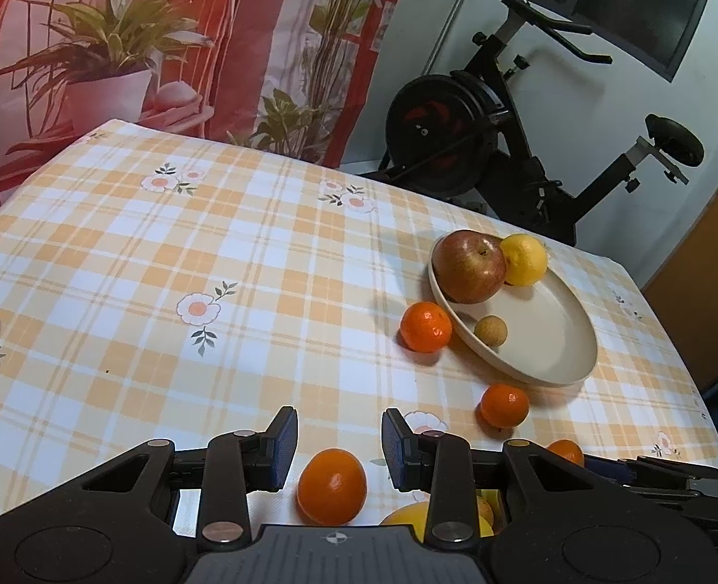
Q: Find the distance between the point at (459, 96) and the camera. Round it.
A: The distance between the lens and the point at (459, 96) is 1.22 meters.
Q: For this image, determine the depth of the point at (475, 283). Round it.
A: The depth of the point at (475, 283) is 0.31 meters.
Q: Estimate depth: the point at (298, 169). Round it.
A: In camera coordinates, the point at (298, 169) has a depth of 0.45 meters.
Q: How far is the point at (459, 96) located from the point at (518, 130)? Round it.
A: The distance separating the point at (459, 96) and the point at (518, 130) is roughly 0.24 meters.
Q: Estimate the distance between the camera and the point at (518, 130). Round it.
A: The estimated depth of the point at (518, 130) from the camera is 1.15 meters.
Q: Depth estimate for the point at (381, 496), please. Round it.
A: The z-distance from the camera to the point at (381, 496) is 0.20 meters.
Q: Depth-wise, the point at (579, 239) or the point at (277, 347): which comes first?
A: Between the point at (579, 239) and the point at (277, 347), the one that comes first in depth is the point at (277, 347).
Q: Let me check the distance from the point at (277, 347) to the point at (579, 239). Round it.
A: The actual distance between the point at (277, 347) and the point at (579, 239) is close to 1.48 meters.
